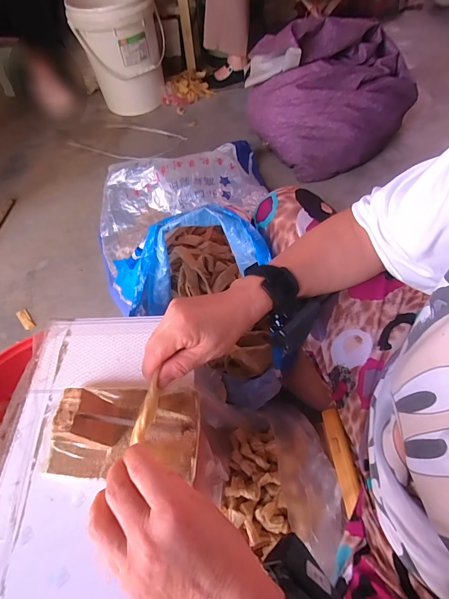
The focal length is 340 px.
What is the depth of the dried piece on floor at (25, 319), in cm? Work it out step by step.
Edges: (20, 310), (31, 329)
Physical size ≈ 5.7 cm
Size in the image = √((31 - 20)² + (329 - 310)²) = 22 px
Depth = focal length × physical size / size in the image = 340 × 5.7 / 22 = 88.1 cm
